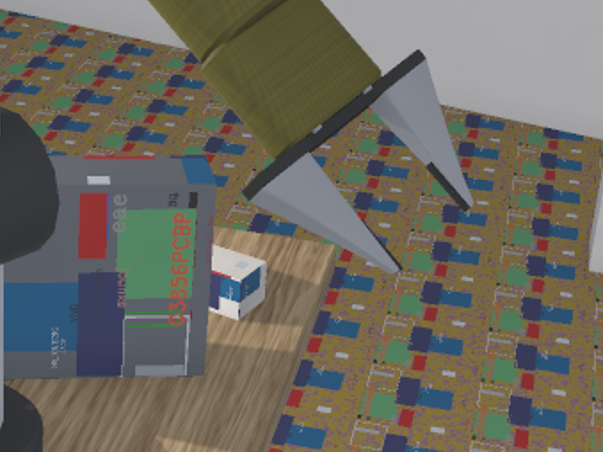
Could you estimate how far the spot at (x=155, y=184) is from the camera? 1.112 meters
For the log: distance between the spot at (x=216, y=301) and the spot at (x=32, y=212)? 0.333 meters
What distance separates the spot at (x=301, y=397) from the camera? 2.926 meters
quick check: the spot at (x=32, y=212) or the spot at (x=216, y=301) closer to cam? The spot at (x=32, y=212)
